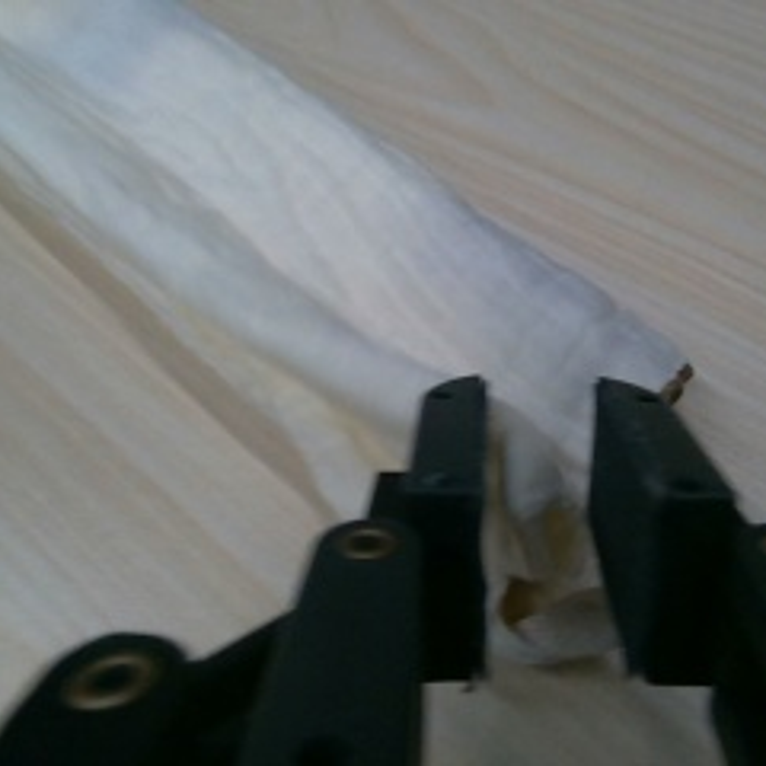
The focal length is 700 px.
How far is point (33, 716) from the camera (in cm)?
5.2
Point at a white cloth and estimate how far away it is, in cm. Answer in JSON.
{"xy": [288, 240], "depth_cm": 16.1}
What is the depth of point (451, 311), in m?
0.139
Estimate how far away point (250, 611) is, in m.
0.128
